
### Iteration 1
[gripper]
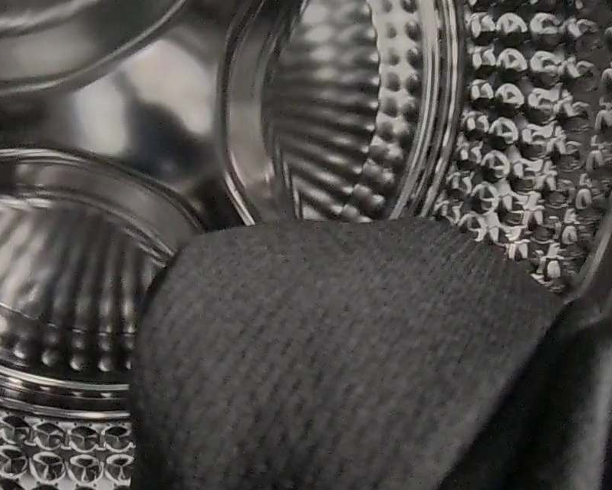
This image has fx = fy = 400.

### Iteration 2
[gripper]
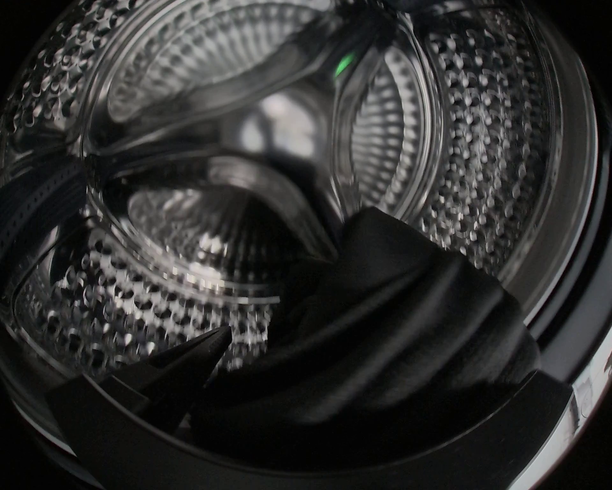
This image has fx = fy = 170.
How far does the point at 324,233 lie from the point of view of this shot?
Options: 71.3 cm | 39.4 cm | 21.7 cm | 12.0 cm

21.7 cm

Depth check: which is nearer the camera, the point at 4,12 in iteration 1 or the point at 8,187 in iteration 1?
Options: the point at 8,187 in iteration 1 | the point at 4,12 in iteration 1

the point at 4,12 in iteration 1

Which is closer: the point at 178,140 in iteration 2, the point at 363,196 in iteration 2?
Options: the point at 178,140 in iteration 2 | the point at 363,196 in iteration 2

the point at 178,140 in iteration 2

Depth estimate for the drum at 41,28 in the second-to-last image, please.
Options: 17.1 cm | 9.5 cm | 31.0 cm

17.1 cm

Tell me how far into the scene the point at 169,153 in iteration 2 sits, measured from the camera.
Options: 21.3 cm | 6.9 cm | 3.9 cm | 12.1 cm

12.1 cm

